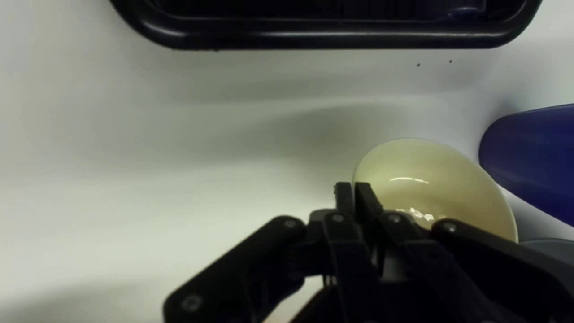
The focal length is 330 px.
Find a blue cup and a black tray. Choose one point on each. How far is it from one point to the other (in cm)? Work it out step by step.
Blue cup: pixel (533, 157), depth ≈ 18.9 cm
Black tray: pixel (332, 41), depth ≈ 17.4 cm
Gap in the image plane ≈ 13.2 cm
Depth gap = 18.9 - 17.4 = 1.5 cm
Straight-line distance = √(gap in the image plane² + depth gap²) = √(13.2² + 1.5²) = 13.3 cm
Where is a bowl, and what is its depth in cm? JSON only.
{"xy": [430, 179], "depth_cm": 18.6}
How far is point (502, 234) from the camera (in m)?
0.164
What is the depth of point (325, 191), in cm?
22.0
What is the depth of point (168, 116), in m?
0.189
